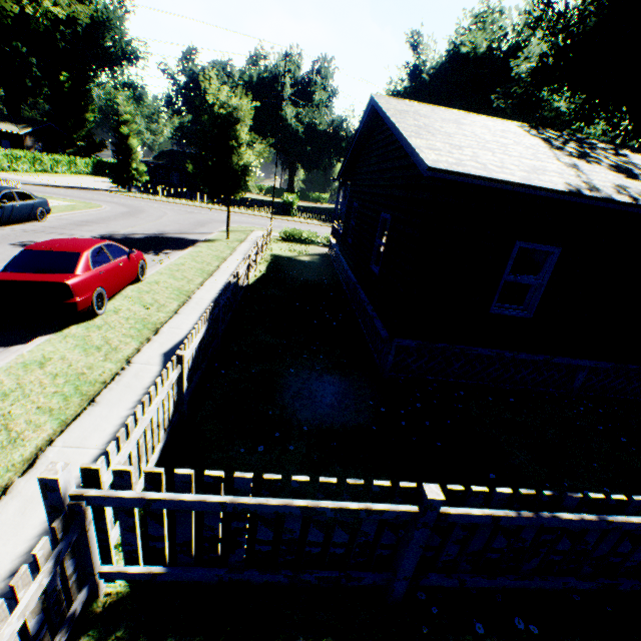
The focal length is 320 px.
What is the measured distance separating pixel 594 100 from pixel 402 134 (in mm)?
24720

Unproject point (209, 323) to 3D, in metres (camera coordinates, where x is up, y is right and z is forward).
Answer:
(-0.05, -2.28, 6.61)

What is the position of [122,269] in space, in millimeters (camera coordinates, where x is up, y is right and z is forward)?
(1459, -5704, 9242)

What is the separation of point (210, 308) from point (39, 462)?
3.57 meters

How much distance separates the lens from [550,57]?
26062 mm

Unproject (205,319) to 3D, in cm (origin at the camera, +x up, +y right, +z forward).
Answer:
(1, -230, 641)

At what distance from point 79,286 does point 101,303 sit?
3.16ft

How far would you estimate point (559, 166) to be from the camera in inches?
247

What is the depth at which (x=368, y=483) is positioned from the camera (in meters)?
4.82

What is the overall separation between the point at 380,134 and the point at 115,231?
49.1ft

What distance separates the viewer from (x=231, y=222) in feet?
89.1

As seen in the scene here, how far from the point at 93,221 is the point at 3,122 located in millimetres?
45042

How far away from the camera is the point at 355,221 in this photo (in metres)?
13.1

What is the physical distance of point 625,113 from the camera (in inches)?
720

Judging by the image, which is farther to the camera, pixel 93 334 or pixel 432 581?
pixel 93 334

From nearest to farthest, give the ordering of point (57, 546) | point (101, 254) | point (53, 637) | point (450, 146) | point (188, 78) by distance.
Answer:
1. point (57, 546)
2. point (53, 637)
3. point (450, 146)
4. point (101, 254)
5. point (188, 78)

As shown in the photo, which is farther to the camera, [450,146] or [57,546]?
[450,146]

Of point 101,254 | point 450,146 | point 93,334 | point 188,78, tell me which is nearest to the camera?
point 450,146

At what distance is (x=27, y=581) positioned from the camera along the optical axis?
2.20 metres

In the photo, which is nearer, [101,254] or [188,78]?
[101,254]

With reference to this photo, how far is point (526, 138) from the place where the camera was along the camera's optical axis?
8273 mm

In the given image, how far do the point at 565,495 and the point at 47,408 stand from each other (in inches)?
275

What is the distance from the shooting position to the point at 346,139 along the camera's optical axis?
53906 mm
